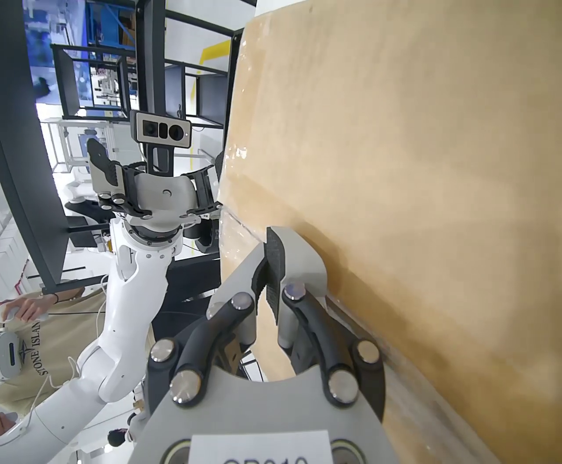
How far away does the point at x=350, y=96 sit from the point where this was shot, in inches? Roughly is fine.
It's roughly 3 inches from the lens.
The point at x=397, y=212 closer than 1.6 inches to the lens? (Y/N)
N
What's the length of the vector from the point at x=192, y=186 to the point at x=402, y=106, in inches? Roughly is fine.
About 8 inches apart.
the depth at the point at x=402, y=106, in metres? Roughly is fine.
The point at x=402, y=106 sits about 0.07 metres away.
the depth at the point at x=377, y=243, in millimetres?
Around 83 millimetres.
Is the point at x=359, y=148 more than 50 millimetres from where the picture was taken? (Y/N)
Y
